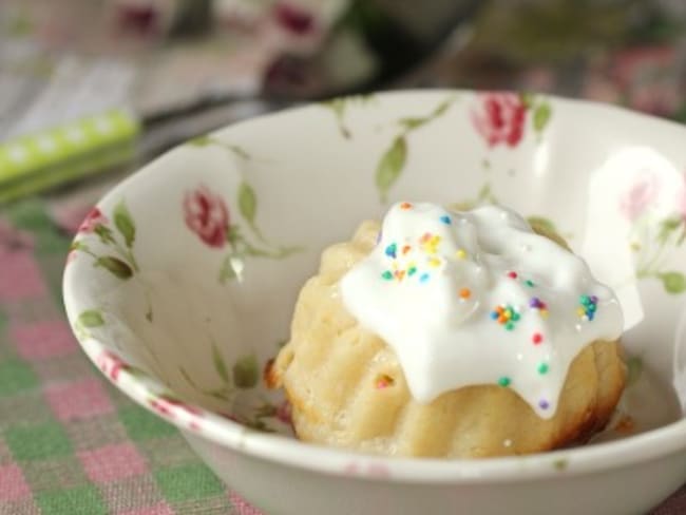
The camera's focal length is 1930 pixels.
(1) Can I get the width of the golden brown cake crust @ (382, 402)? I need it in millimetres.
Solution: Maybe 71 millimetres.
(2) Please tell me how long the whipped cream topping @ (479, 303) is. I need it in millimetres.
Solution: That's around 57 millimetres.
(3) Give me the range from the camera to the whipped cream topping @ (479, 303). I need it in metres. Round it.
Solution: Roughly 0.40 metres.
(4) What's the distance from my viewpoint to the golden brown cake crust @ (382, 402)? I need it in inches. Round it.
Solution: Estimated at 16 inches.
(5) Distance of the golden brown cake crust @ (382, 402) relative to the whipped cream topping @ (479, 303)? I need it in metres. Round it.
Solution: Close to 0.03 metres.
